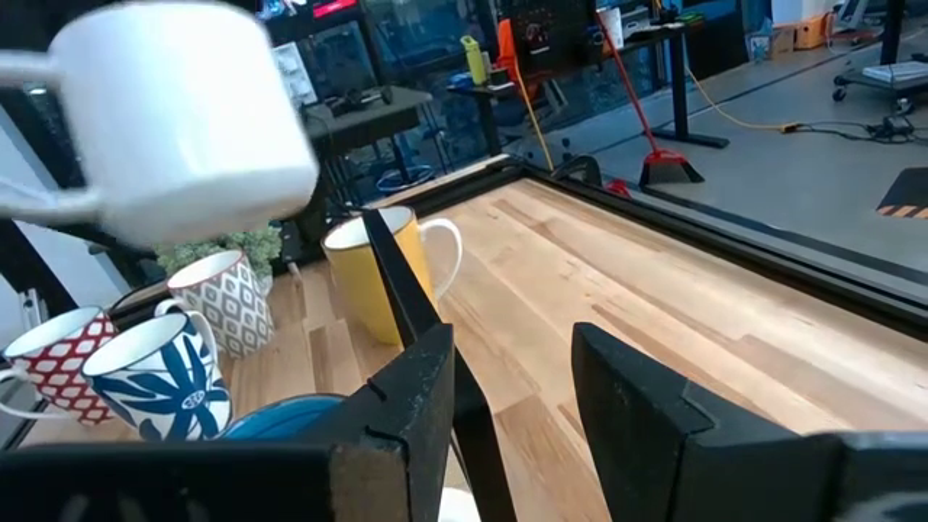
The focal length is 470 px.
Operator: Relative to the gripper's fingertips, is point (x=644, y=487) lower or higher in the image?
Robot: lower
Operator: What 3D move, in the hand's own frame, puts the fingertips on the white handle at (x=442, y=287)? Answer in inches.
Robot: left by 1.7 in, down by 5.7 in, forward by 14.3 in
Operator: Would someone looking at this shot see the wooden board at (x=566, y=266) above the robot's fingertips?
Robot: yes
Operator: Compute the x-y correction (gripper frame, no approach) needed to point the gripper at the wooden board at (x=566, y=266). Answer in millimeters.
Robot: right by 93 mm, down by 136 mm
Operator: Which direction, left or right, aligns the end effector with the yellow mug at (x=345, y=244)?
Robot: left
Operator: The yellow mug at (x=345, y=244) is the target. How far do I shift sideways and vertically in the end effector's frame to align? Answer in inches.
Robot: left by 5.4 in, down by 3.6 in
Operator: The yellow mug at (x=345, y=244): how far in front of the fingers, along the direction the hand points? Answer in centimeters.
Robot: 34.2 cm
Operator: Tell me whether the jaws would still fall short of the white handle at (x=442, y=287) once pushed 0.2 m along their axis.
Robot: yes
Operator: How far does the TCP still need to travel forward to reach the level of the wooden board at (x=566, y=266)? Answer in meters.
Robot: 0.400 m
